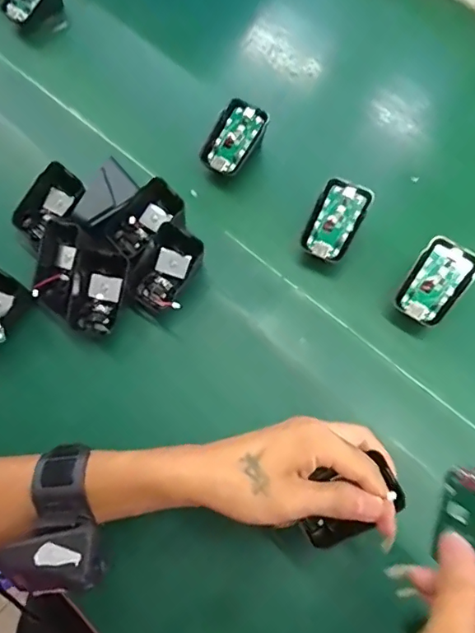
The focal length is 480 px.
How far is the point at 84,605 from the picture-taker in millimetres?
315

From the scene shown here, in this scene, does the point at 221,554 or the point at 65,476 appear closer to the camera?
the point at 65,476

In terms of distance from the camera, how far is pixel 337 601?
0.322m

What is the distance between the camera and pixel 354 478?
0.978ft

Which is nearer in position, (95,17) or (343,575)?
(343,575)

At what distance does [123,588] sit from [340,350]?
25.3cm

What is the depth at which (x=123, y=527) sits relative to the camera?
331 millimetres

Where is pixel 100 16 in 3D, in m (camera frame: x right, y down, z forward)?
(-0.180, -0.394, 0.651)

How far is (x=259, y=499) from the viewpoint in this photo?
0.289m

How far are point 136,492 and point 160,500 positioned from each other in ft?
0.061

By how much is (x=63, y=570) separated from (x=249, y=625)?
134 millimetres

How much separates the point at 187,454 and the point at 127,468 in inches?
1.54

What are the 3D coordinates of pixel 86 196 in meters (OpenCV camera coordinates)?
(-0.127, -0.100, 0.407)

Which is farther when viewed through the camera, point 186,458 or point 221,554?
point 221,554

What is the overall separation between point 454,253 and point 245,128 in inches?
8.60

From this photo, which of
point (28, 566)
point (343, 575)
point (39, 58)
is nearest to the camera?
point (28, 566)

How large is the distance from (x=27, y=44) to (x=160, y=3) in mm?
193

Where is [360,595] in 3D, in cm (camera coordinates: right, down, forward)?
(8.4, 18.9, 32.1)

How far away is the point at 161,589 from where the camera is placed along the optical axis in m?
0.328

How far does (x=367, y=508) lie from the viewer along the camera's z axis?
29.4 centimetres

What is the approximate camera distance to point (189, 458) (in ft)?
0.990

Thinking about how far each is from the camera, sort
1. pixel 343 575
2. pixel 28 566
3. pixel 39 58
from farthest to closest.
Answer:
pixel 39 58, pixel 343 575, pixel 28 566

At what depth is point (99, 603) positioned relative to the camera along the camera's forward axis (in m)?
0.318
